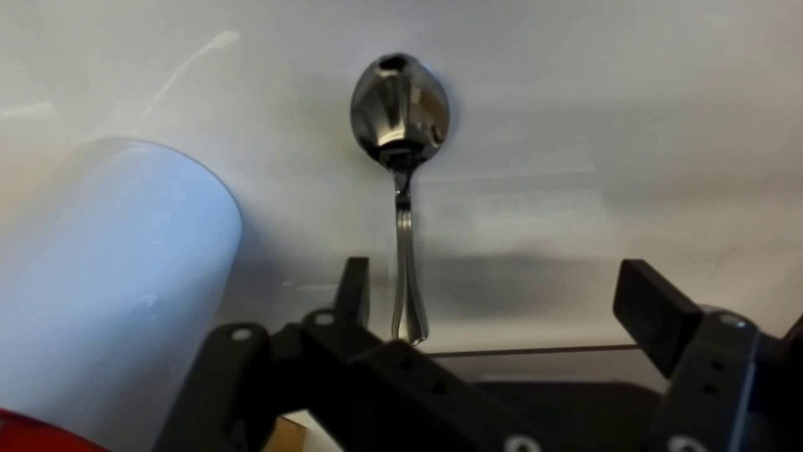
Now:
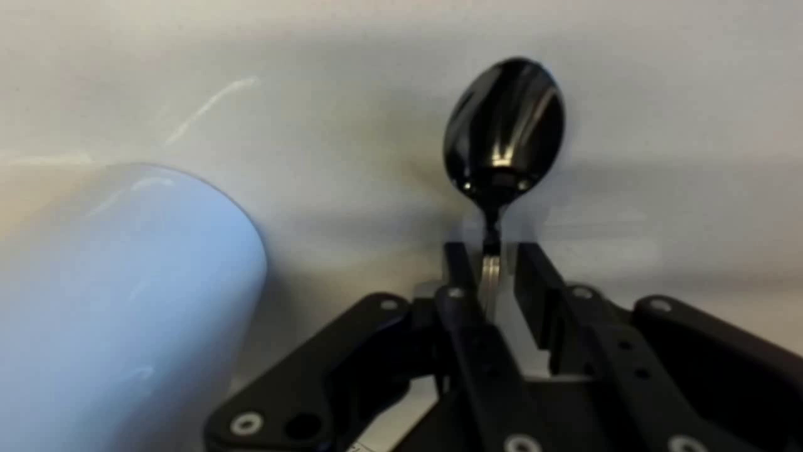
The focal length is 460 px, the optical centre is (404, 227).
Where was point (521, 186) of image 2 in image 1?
[417, 156]
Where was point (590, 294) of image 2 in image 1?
on the gripper
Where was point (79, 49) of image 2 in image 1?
[21, 35]
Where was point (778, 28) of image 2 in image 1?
[620, 20]
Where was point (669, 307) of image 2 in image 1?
on the gripper
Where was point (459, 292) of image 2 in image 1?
on the gripper
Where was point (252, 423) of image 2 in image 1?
on the gripper
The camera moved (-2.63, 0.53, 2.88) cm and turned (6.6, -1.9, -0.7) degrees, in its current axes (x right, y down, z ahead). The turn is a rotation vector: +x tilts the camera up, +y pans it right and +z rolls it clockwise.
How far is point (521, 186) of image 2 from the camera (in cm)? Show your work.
Match in image 1: (417, 156)
Lens distortion: small
With the camera's turn undone = (417, 156) rotated by (-6.6, 1.9, 0.7) degrees = (433, 210)
Shift in x = 433 − 521 = -88 px
Pixels from centre = 433 − 404 = 29 px
Depth = (focal length × move right − pixels from centre × move ahead) / shift = (460 × (-2.63) − 29 × 2.88) / (-88) = (-1209.8 − 83.52) / (-88) = -1293.32 / (-88) = 14.7 cm
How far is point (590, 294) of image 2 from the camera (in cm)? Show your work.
Match in image 1: it moves with the camera, so can't triangulate
Depth ≈ 12.8 cm
